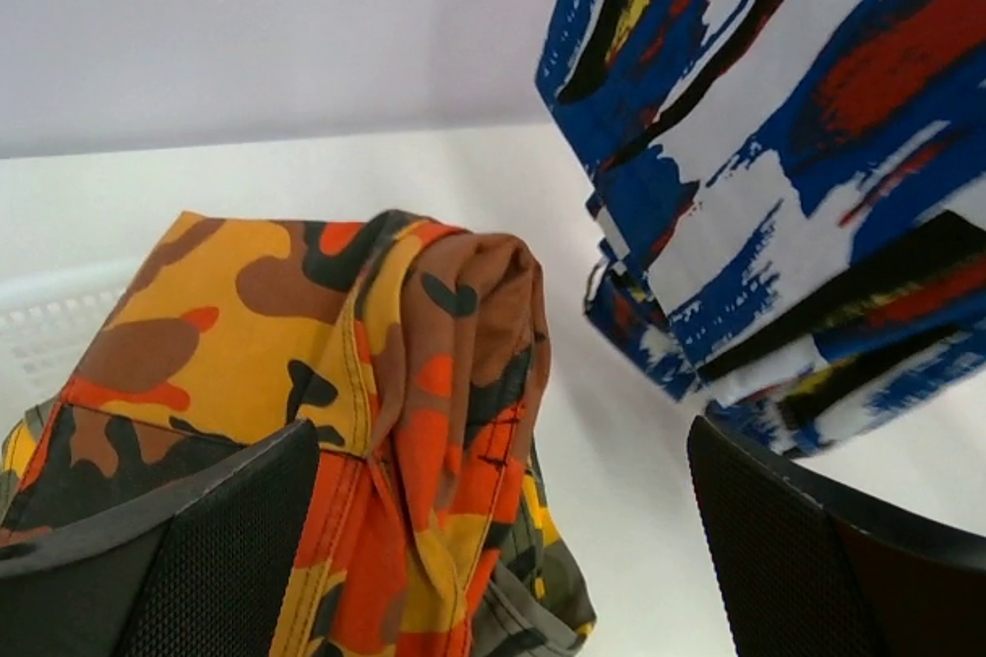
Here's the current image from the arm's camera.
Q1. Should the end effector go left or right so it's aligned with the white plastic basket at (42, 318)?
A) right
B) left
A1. B

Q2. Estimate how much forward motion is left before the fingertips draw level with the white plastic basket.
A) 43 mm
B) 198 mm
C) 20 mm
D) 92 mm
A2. B

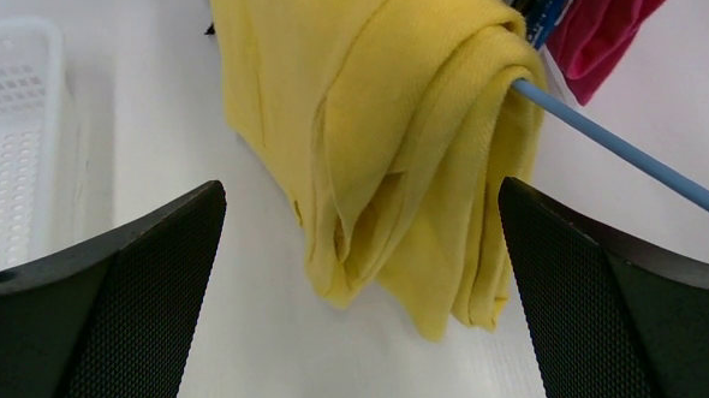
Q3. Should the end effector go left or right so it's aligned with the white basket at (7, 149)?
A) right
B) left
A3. B

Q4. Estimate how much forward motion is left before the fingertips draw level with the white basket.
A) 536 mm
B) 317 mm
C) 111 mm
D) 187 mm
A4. D

